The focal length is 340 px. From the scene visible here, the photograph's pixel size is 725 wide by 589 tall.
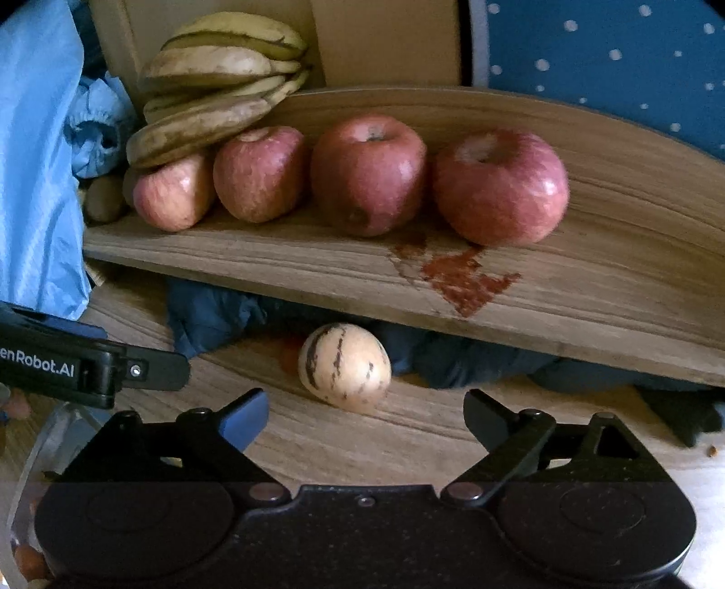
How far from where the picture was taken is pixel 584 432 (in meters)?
0.08

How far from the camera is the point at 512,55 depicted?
0.451ft

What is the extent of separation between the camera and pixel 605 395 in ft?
0.56

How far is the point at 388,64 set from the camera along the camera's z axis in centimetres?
16.6

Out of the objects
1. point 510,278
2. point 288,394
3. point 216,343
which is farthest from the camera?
point 216,343

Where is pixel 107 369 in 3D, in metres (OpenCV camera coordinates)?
(-0.079, 0.017, 0.080)

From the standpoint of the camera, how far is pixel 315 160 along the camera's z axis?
165 millimetres

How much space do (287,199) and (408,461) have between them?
16.5cm

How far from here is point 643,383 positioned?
0.15 meters

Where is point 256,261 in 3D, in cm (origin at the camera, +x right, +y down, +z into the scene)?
(-6.4, -3.0, 18.8)

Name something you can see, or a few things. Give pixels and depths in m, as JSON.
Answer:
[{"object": "wooden shelf", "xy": [317, 267], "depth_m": 0.177}]

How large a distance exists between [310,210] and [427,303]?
0.10 meters

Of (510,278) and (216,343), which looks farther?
(216,343)

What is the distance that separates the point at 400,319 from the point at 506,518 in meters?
0.12

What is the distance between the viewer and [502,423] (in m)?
0.10

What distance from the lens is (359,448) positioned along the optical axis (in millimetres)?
179

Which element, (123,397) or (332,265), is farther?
(123,397)

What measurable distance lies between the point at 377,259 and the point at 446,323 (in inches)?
2.00
